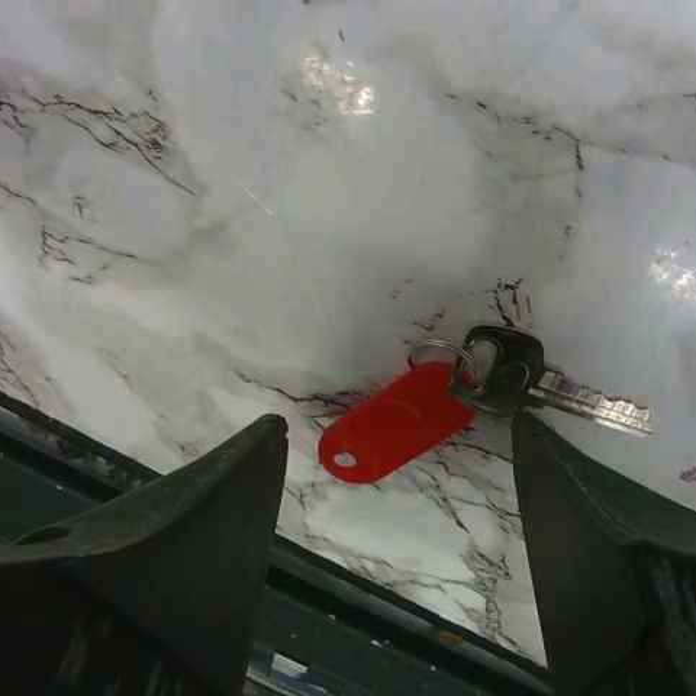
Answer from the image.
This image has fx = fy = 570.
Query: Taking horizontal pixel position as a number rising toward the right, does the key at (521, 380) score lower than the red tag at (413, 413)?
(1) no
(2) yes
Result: (1) no
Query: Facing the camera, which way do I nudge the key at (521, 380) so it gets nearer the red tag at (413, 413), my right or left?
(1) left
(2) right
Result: (2) right
